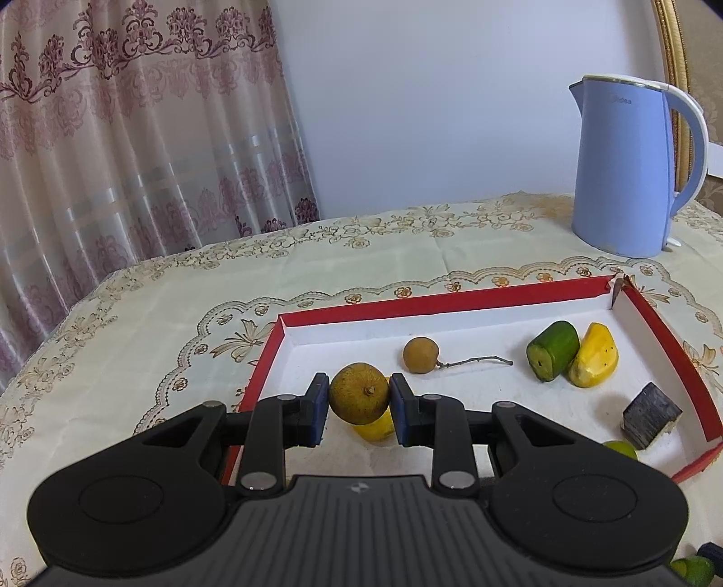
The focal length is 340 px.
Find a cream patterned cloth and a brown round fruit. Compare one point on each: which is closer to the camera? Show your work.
Cream patterned cloth: at (169, 335), depth: about 36.3 cm
Brown round fruit: at (420, 355), depth: about 23.8 cm
Comparison: 23.8 < 36.3
Closer: brown round fruit
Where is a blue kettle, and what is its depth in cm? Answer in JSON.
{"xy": [626, 196], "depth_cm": 30.4}
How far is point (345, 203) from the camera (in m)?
1.273
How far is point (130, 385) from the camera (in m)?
0.292
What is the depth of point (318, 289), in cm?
39.0
